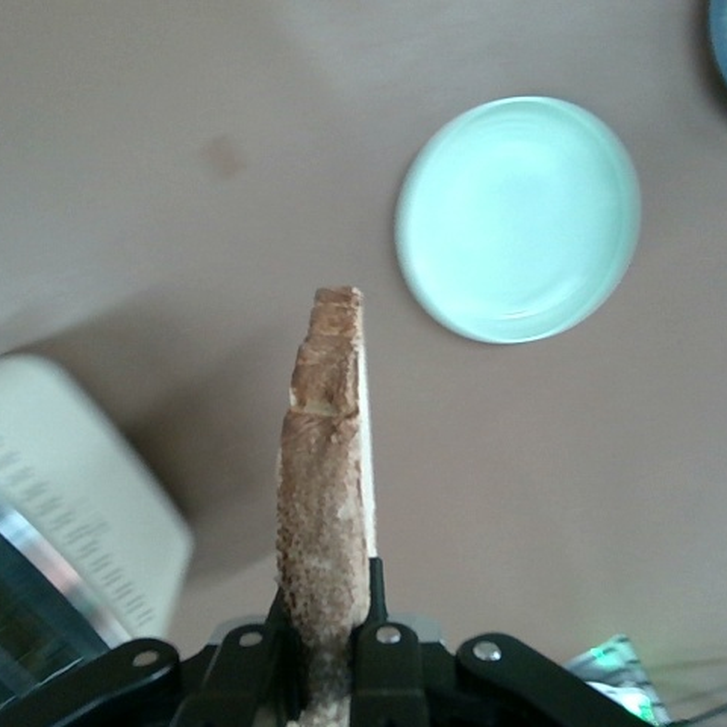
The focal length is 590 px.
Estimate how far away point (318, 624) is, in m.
0.12
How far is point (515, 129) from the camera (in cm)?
47.6
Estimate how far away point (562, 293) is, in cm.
52.4
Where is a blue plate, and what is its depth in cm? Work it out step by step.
Location: (517, 223)
Endpoints: (395, 231), (638, 209)
Size in the image = sqrt((638 - 395)**2 + (231 - 209)**2) = 244 px
Real size ~ 21.3 cm
Depth = focal length * real size / size in the image = 590 * 21.3 / 244 = 51.5 cm
